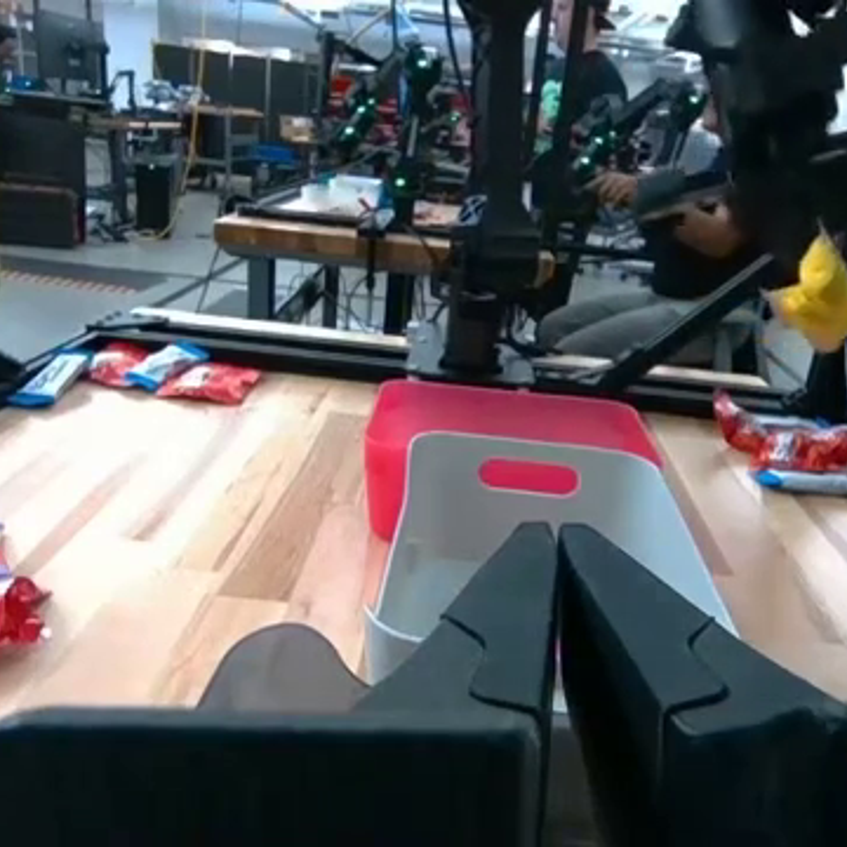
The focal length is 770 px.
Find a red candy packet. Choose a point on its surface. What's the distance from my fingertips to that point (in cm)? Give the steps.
Where the fingertips would meet: pixel (562, 563), depth ≈ 11.0 cm
Red candy packet: pixel (217, 384), depth ≈ 67.7 cm
Forward = object depth - fingertip depth = 67.7 - 11.0 = 56.7 cm
Right of the fingertips ≈ -25.4 cm
Down from the fingertips ≈ -5.9 cm
Distance = √(forward² + right² + down²) = √(56.7² + (-25.4)² + (-5.9)²) = 62.4 cm
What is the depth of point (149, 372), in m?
0.672
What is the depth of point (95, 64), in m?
4.721
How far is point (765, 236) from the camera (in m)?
0.441
